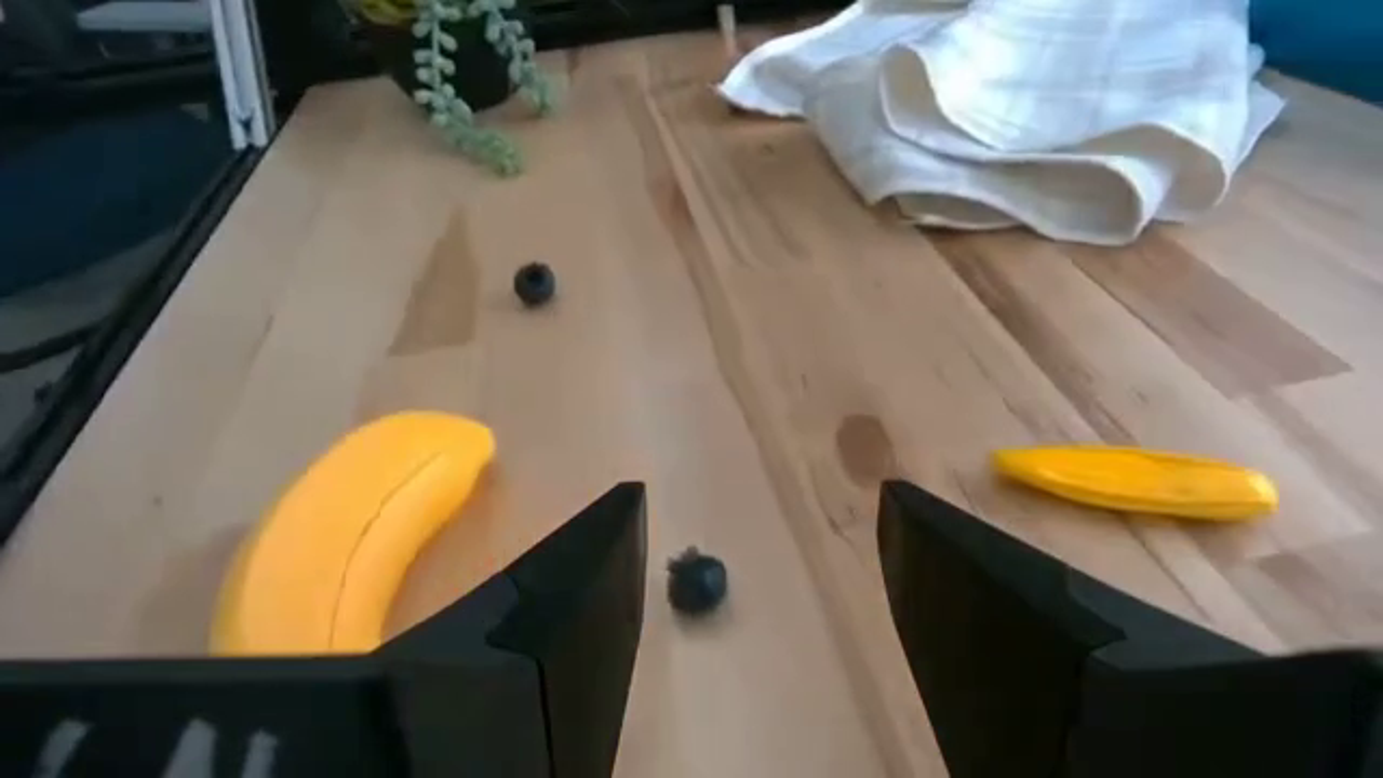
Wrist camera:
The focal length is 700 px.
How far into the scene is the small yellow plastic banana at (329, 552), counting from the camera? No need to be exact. 15 centimetres
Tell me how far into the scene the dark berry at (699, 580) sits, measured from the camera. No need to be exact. 16 centimetres
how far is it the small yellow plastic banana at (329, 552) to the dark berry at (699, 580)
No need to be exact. 8 centimetres
